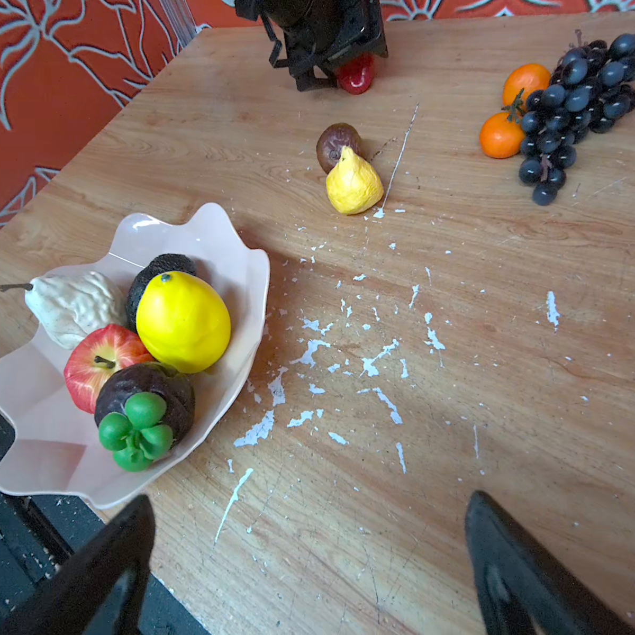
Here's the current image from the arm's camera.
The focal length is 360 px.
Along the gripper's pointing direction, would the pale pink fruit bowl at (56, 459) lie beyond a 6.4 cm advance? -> Yes
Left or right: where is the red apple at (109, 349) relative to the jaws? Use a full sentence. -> Relative to the gripper, the red apple at (109, 349) is on the left.
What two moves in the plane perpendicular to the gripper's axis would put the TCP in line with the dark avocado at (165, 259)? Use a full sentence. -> To center the dark avocado at (165, 259) on the tool axis, the gripper moves 12.8 cm to the left and 2.2 cm down.
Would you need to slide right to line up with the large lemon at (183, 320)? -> No
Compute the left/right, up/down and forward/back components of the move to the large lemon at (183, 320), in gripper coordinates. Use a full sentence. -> Using the gripper's own axes, the move from the fingertips to the large lemon at (183, 320) is 9.1 cm to the left, 3.9 cm down and 16.9 cm forward.
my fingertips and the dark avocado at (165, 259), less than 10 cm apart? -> No
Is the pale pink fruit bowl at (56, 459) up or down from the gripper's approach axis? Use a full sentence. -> To aim directly at the pale pink fruit bowl at (56, 459), the end effector must shift, in its own frame, down.
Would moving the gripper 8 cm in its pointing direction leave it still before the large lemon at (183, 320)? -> Yes
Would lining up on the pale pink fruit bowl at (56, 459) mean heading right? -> No
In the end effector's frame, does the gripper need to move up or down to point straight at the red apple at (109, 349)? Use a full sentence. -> To aim directly at the red apple at (109, 349), the end effector must shift, in its own frame, down.
